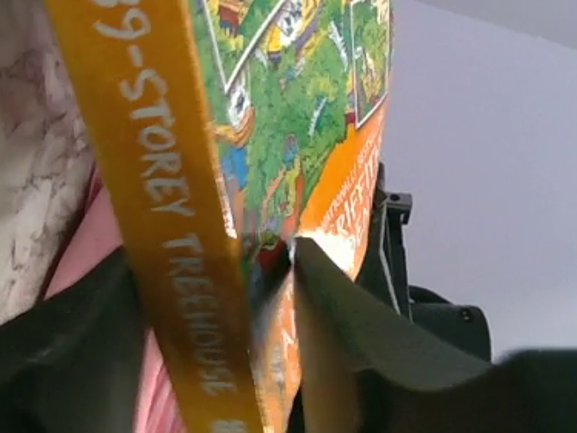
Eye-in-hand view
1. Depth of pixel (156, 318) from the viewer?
12.2 centimetres
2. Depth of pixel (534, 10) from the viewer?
86.2 centimetres
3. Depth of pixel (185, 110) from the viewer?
9.2 centimetres
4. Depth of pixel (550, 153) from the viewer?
94.4 centimetres
